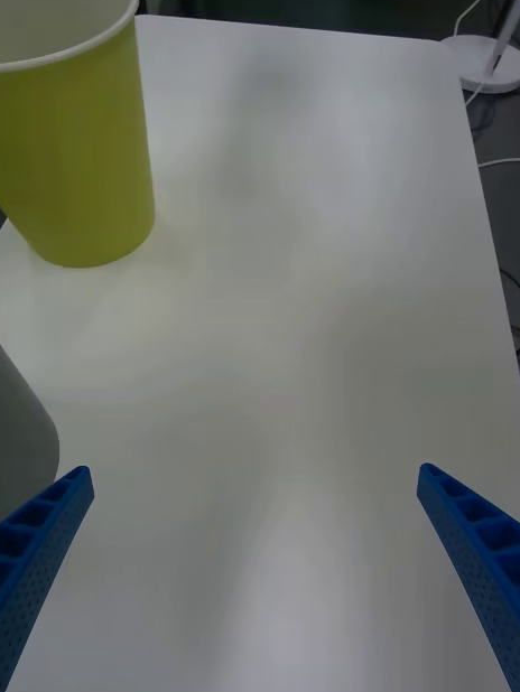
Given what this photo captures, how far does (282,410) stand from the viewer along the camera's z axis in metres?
0.42

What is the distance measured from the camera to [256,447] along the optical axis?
402 mm

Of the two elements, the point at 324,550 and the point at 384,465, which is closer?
the point at 324,550

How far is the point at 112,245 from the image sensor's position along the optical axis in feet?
1.62

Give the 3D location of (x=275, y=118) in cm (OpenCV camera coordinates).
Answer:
(2.3, -34.6, 67.0)

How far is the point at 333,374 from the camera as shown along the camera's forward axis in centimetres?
44.4

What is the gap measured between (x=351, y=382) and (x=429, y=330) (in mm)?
112

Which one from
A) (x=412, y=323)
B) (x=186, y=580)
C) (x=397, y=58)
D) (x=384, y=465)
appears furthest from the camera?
(x=397, y=58)

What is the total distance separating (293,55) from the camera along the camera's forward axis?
0.77m

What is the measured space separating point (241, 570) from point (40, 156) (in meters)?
0.38

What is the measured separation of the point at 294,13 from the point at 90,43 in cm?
271.4

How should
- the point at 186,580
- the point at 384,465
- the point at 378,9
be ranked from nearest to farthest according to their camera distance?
the point at 186,580 → the point at 384,465 → the point at 378,9

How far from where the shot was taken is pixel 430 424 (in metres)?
0.42

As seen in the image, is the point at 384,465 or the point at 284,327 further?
the point at 284,327

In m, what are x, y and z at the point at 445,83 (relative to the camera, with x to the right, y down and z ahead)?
(0.309, -0.438, 0.735)

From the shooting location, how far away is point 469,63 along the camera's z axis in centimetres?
208.3

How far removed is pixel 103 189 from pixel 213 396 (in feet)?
0.75

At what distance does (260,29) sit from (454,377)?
2.443ft

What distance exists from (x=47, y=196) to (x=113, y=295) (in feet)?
0.40

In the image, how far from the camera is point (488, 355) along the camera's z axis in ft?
1.51

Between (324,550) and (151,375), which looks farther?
(151,375)

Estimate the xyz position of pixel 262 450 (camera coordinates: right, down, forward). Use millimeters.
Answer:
(3, 96, 401)

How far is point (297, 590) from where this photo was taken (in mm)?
342
